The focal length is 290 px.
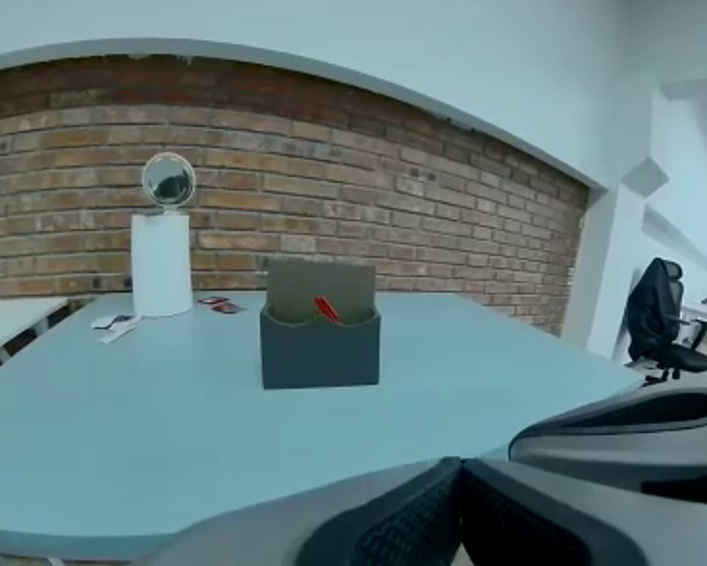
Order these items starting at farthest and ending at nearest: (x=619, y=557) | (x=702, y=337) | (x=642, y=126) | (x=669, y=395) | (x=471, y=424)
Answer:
(x=702, y=337) → (x=642, y=126) → (x=471, y=424) → (x=669, y=395) → (x=619, y=557)

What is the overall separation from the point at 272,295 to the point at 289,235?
1.759 feet

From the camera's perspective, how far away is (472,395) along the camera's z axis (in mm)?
363

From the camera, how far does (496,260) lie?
115.3 cm

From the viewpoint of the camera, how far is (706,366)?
3.121ft

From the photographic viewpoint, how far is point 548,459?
0.222 ft

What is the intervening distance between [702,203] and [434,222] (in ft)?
10.454

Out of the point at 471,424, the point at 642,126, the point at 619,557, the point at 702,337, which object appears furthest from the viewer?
the point at 702,337

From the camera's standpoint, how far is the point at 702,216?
62.11 inches

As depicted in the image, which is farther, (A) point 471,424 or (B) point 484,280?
(B) point 484,280

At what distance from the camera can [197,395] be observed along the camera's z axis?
35.6 centimetres

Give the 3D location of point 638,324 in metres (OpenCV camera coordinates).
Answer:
(2.010, 0.249, 1.408)

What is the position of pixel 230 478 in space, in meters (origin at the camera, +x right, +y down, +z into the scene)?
(-0.120, 0.165, 0.231)

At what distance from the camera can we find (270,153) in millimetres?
864

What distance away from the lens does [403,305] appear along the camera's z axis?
2.815 ft

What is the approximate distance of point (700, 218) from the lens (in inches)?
61.49

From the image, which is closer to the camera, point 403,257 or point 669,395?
point 669,395

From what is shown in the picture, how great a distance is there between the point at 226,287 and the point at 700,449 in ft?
3.222

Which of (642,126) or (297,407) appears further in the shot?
(642,126)

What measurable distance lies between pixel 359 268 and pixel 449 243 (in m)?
0.743

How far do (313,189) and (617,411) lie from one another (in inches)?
36.80

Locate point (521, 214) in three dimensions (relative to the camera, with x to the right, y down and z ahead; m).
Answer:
(0.724, -0.331, 1.145)
